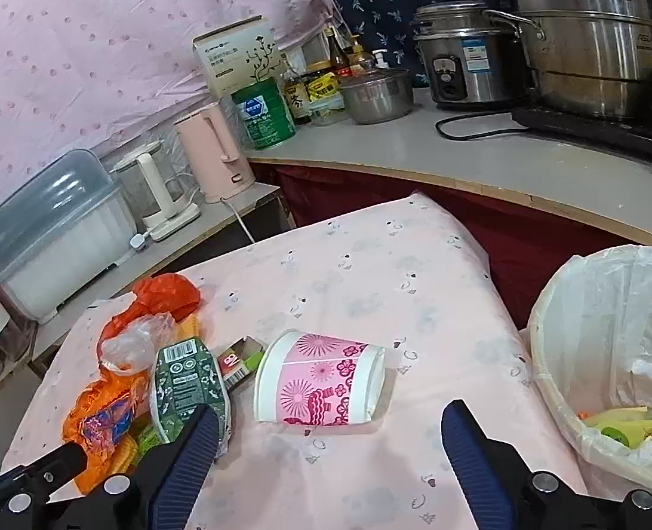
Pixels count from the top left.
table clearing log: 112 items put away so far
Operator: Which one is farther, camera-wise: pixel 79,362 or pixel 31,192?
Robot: Pixel 31,192 is deeper.
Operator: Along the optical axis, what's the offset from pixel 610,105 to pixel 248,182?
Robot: 20.7 in more distance.
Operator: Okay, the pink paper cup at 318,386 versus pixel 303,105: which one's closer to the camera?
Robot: The pink paper cup at 318,386 sits closer.
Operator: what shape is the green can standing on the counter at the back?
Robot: it's a cylinder.
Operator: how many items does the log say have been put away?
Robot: the log says 112 items have been put away so far.
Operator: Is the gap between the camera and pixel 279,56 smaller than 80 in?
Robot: yes
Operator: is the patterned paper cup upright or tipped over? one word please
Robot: tipped
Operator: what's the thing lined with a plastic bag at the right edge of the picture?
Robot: a trash bin
